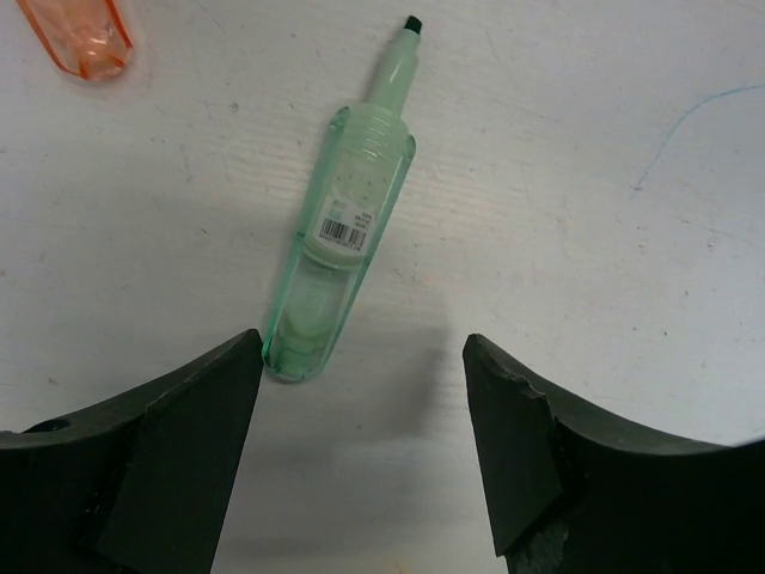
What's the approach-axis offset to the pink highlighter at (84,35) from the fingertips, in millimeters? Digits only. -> 48
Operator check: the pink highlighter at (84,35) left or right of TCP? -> left
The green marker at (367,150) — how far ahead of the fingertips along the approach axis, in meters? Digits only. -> 0.04
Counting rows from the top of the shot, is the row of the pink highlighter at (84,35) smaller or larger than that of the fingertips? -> Smaller.
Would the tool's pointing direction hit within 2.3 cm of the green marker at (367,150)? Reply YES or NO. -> NO.
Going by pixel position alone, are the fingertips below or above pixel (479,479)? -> Above.
